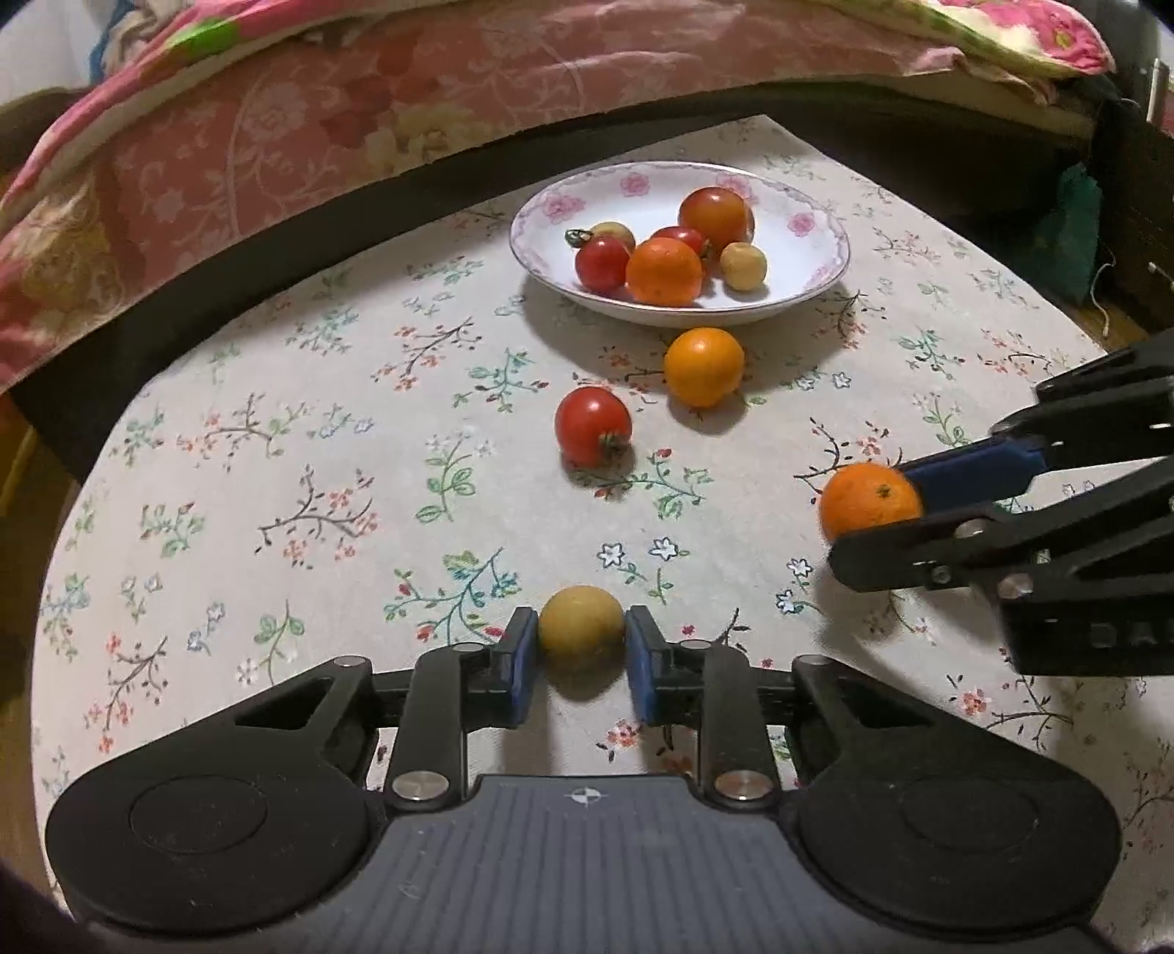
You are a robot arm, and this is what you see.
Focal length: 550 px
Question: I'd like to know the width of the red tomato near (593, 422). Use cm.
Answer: 2.8 cm.

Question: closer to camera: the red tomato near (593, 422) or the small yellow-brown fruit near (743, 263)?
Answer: The red tomato.

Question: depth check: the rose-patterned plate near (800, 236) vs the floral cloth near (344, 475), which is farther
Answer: The rose-patterned plate.

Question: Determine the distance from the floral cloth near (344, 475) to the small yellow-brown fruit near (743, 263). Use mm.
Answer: 212 mm.

